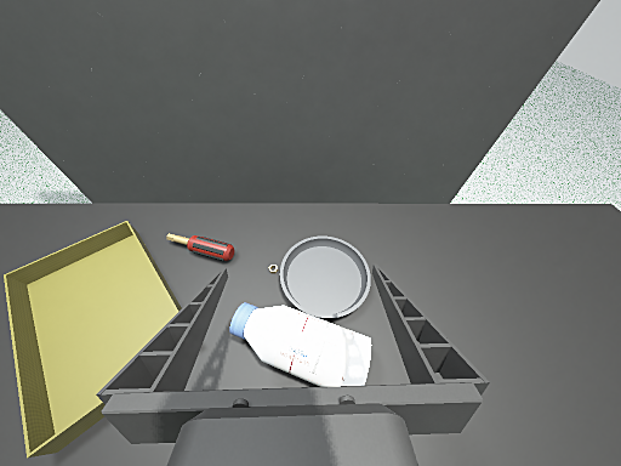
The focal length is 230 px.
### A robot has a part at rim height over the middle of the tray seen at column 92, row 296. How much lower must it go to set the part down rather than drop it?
approximately 23 mm

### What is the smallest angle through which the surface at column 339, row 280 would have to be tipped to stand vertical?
approximately 90 deg

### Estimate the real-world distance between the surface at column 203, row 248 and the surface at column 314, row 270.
approximately 137 mm

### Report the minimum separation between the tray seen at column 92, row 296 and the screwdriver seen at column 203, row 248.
approximately 24 mm

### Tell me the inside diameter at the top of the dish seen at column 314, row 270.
approximately 97 mm

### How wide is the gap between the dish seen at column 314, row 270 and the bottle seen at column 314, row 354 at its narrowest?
approximately 6 mm

